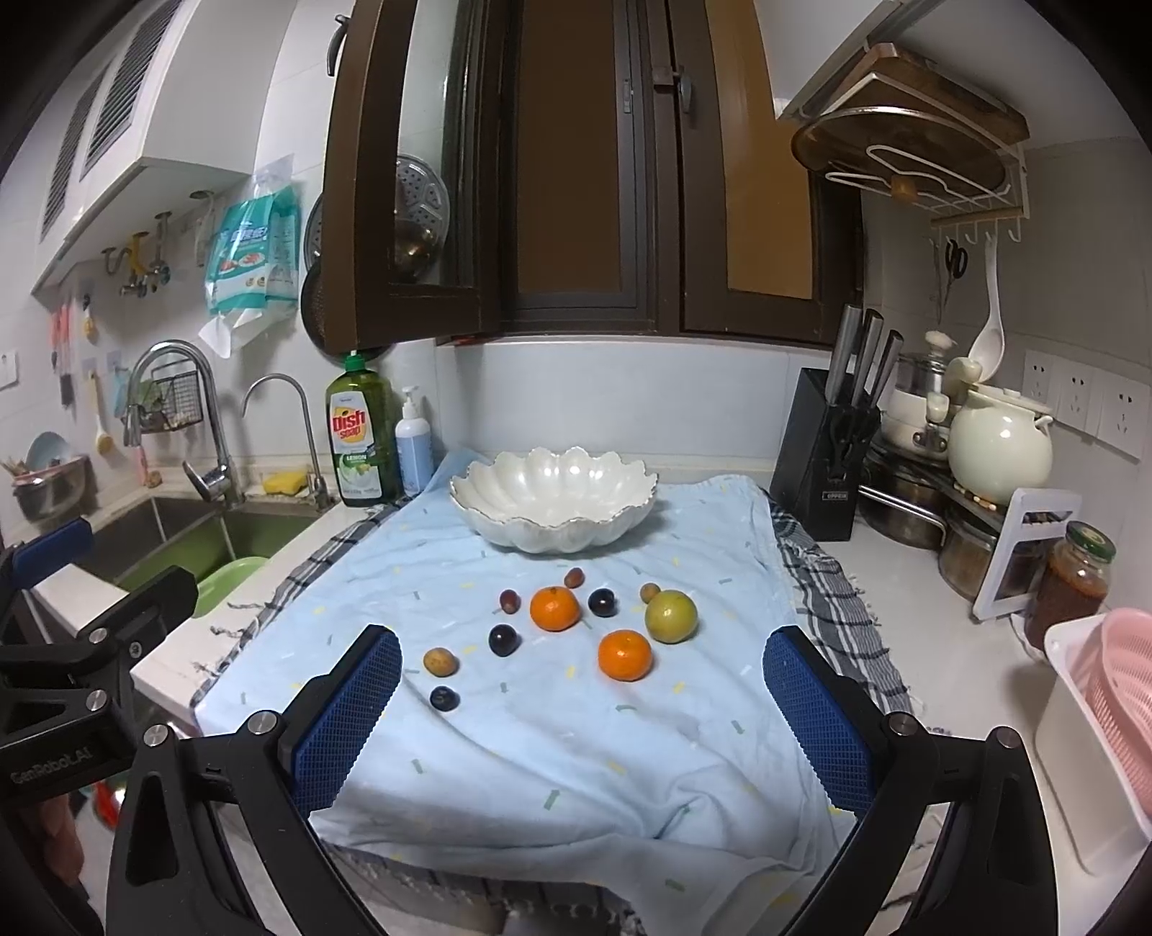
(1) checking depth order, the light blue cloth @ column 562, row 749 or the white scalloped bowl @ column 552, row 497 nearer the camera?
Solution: The light blue cloth.
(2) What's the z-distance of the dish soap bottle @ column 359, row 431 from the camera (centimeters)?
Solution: 64.3 cm.
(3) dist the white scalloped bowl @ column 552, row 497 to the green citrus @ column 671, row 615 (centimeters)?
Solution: 35.7 cm.
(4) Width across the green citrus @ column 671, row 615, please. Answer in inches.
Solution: 1.9 in.
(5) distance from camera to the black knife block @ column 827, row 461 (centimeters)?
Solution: 53.9 cm.
